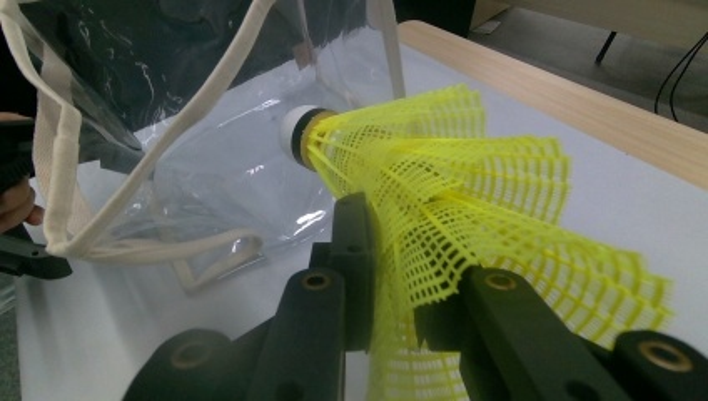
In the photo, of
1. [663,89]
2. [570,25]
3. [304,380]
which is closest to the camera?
[304,380]

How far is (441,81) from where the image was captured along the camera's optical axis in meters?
0.431

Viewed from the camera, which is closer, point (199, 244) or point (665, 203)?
point (199, 244)

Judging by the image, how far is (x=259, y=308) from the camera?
0.274 m

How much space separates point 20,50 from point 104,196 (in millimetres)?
200

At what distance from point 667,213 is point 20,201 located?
48.5 centimetres

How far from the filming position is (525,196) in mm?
126

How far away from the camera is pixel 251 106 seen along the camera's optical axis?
1.463ft

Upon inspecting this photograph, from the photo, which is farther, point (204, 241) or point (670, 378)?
point (204, 241)

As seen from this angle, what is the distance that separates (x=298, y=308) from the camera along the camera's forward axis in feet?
0.208

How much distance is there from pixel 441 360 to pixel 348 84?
409mm

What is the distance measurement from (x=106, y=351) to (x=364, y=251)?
0.282 meters

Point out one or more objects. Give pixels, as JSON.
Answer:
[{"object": "net-patterned plastic shuttlecock", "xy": [466, 208]}]

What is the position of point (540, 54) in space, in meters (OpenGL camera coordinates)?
(0.858, 0.672, -1.647)

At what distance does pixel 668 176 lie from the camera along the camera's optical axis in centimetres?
30.1

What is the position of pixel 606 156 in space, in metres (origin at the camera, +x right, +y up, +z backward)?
(0.229, 0.040, -0.324)

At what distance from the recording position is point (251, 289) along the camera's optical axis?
28.5 centimetres

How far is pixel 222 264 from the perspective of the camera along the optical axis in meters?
0.290
